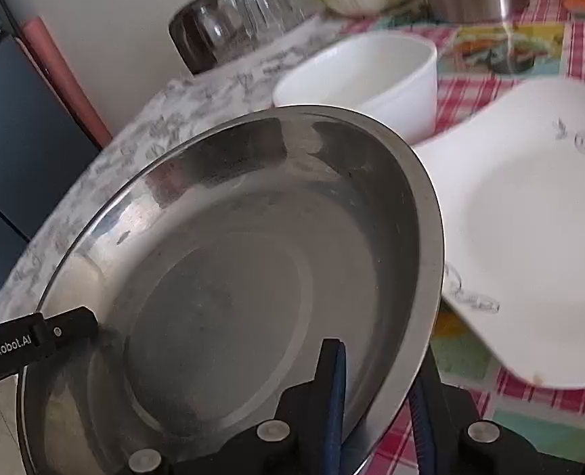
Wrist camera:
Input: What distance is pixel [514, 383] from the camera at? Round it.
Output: 15 centimetres
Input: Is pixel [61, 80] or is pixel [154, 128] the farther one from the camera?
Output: pixel [61, 80]
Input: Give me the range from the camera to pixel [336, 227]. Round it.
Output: 18 centimetres
